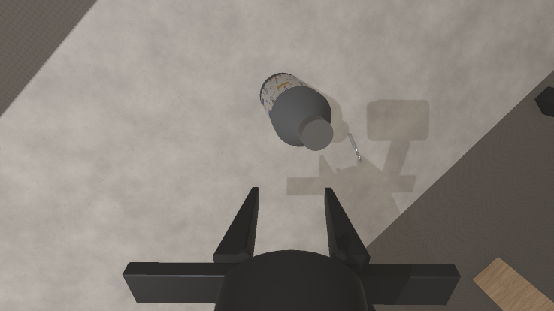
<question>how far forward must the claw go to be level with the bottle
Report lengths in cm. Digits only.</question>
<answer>12.3</answer>
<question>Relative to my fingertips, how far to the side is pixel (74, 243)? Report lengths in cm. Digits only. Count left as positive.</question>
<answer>31.6</answer>
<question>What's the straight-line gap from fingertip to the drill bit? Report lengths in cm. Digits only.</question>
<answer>31.4</answer>
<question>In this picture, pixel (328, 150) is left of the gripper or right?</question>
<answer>right</answer>
